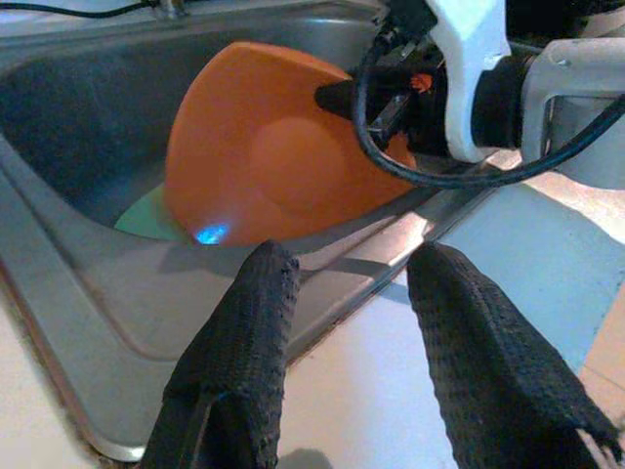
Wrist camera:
From the viewpoint of this photo, the spot at (x=559, y=112) is 18 cm away.
The depth of the spot at (x=569, y=89) is 17 cm.
Given the spot at (x=409, y=71) and the spot at (x=81, y=427), the farther one from the lens is the spot at (x=409, y=71).
